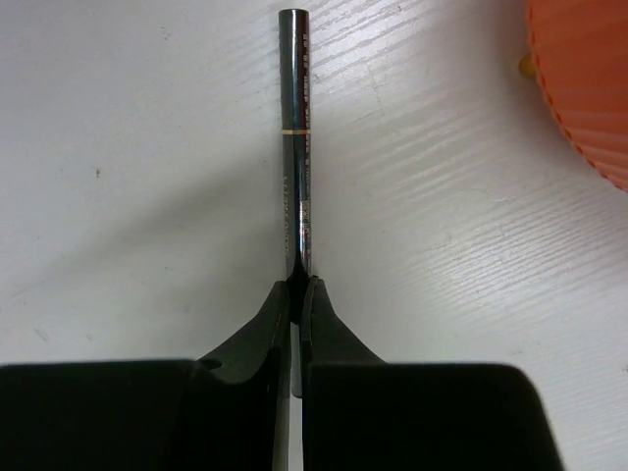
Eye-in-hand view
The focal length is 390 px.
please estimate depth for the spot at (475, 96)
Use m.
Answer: 0.127
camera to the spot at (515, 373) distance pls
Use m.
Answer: 0.033
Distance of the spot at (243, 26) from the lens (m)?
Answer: 0.123
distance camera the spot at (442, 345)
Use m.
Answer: 0.157
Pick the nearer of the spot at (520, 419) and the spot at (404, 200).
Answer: spot at (520, 419)
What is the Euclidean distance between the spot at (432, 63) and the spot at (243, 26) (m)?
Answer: 0.062
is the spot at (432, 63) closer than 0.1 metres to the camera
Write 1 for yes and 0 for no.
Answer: 0
